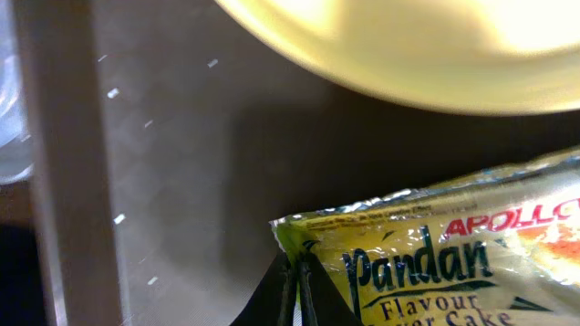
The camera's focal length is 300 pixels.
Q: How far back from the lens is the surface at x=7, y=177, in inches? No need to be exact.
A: 4 inches or so.
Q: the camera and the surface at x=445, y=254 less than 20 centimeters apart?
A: Yes.
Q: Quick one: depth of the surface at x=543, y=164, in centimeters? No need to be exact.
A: That's 8 centimeters.
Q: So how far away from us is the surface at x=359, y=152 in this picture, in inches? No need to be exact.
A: Looks like 4 inches.
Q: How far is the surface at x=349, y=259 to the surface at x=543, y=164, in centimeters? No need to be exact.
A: ~6 centimeters
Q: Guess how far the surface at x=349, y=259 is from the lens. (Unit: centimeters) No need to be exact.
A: 9 centimeters or so.
